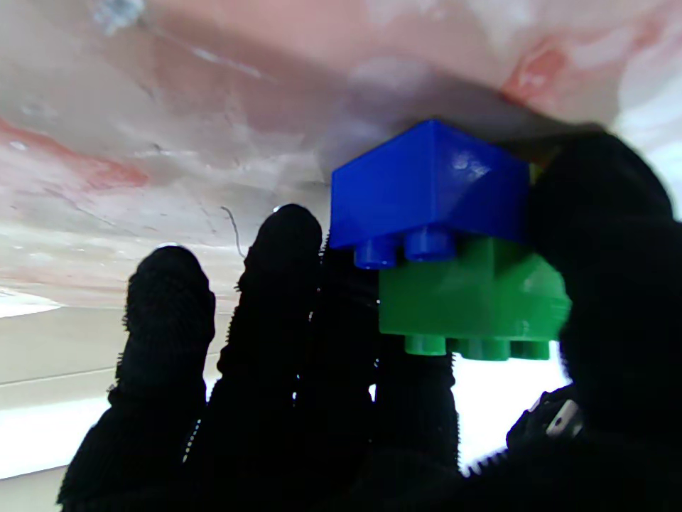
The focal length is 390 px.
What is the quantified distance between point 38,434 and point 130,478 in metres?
0.355

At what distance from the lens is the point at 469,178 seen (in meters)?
0.073

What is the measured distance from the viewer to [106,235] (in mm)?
145

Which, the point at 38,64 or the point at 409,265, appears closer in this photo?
the point at 38,64

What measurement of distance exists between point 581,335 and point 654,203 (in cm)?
2.6

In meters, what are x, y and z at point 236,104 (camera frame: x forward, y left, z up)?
(0.070, 0.019, 0.028)

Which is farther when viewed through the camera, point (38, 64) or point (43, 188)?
point (43, 188)

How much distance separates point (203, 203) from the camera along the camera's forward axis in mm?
116

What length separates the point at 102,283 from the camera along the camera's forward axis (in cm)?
24.6

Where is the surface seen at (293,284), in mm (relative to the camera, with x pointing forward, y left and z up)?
(97, 12, -7)

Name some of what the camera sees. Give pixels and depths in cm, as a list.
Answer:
- blue brick (430, 180): 6.9 cm
- green brick (469, 295): 7.7 cm

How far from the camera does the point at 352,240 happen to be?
0.085m

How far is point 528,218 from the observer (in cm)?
8.1

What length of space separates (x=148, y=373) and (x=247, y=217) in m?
0.059

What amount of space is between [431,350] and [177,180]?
0.248 feet

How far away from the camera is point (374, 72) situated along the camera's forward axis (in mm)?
64

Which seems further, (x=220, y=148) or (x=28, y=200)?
(x=28, y=200)

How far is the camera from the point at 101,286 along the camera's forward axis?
0.258m
